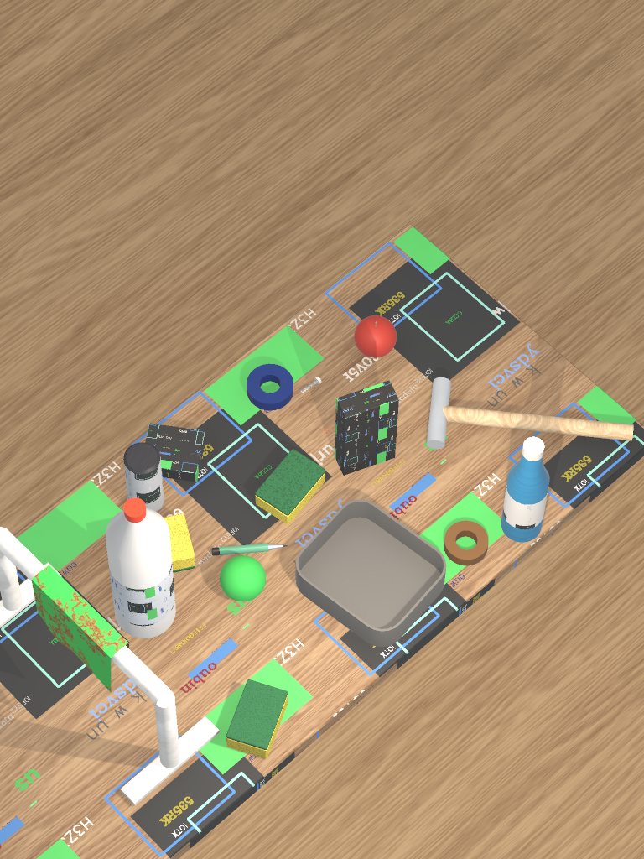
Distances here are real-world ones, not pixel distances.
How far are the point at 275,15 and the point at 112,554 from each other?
2.067m

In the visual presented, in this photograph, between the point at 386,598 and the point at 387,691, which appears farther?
the point at 387,691

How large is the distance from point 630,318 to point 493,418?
1141mm

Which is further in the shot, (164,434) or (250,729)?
(164,434)

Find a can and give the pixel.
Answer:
(144,475)

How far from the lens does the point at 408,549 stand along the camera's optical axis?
391.1cm

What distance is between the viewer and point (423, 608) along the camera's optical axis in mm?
3848

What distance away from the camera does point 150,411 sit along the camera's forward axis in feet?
16.278

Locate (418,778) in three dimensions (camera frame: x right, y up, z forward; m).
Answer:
(0.167, -0.599, 4.597)

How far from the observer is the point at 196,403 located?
4037 mm

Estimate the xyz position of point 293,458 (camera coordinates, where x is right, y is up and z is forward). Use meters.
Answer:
(-0.042, -0.043, 3.951)

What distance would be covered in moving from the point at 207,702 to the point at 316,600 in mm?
219

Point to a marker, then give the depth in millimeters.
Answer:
(245, 549), 3899 millimeters

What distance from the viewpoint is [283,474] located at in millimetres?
3937

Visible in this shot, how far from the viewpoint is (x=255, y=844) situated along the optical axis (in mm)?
4533

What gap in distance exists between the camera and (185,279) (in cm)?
511.0

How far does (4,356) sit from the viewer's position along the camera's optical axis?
5018 mm

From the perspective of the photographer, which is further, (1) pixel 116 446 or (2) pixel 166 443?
(1) pixel 116 446

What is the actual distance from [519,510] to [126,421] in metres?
1.289
